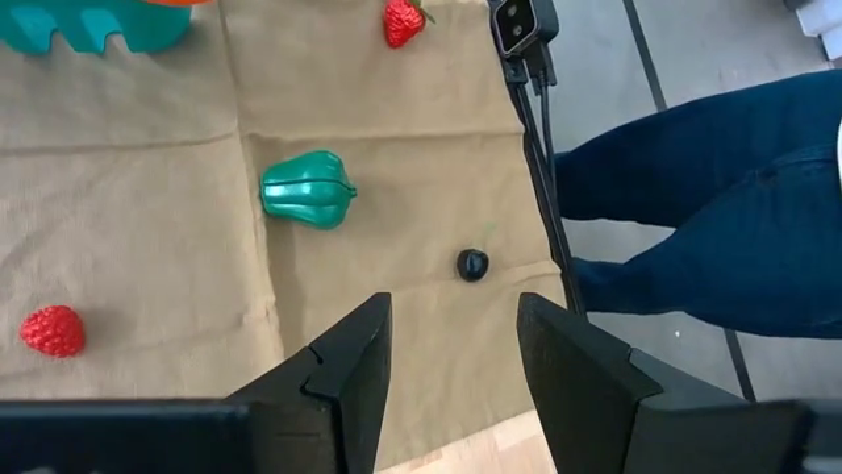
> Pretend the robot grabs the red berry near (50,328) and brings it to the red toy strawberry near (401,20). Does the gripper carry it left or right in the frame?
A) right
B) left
A
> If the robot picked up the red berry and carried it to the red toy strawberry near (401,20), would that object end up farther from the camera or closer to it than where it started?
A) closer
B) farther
B
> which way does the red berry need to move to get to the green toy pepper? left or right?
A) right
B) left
A
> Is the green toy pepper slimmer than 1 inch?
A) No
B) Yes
A
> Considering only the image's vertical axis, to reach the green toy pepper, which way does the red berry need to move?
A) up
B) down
A
